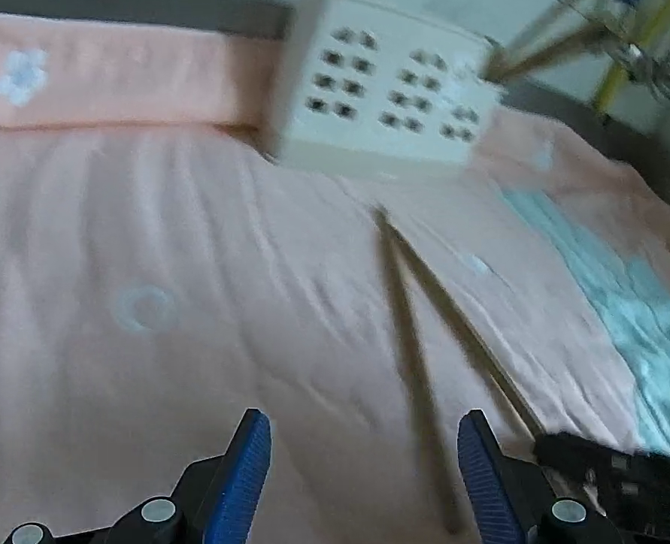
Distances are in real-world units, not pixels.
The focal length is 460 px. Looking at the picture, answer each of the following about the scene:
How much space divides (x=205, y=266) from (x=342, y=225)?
4.21 inches

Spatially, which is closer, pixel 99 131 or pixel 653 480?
pixel 653 480

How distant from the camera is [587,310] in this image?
1.070 feet

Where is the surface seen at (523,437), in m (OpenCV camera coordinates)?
(0.094, 0.082, 0.206)

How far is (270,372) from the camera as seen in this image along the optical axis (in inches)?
7.76

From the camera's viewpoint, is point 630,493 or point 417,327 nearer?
point 630,493

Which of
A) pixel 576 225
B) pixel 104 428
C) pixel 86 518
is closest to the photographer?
pixel 86 518

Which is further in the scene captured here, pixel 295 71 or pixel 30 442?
pixel 295 71

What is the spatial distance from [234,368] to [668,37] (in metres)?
0.685

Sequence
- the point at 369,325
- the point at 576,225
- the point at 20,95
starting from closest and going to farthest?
the point at 369,325
the point at 20,95
the point at 576,225

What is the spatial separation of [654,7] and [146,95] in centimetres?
63.5

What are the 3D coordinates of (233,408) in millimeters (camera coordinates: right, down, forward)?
(-41, 54, 177)

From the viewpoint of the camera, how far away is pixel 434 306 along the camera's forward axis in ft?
0.881

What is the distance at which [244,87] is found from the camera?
353 millimetres

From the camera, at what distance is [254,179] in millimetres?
323

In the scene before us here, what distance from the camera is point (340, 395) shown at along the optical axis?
198 millimetres

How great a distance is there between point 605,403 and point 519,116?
14.07 inches

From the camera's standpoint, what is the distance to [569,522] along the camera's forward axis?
6.5 cm

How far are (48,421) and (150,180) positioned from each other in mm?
182

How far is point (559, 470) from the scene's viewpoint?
17.9cm

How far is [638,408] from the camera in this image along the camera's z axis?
0.251 meters

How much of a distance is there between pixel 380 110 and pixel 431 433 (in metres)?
0.251

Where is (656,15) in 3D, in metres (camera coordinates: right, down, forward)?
(0.418, -0.356, 0.436)
